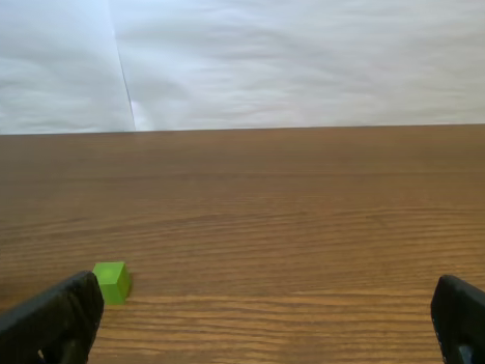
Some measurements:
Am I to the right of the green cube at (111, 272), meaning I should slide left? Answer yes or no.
yes
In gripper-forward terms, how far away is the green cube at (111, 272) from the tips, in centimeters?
15.6 centimeters
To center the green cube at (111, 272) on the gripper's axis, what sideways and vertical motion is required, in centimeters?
14.1 centimeters left, then 13.7 centimeters down
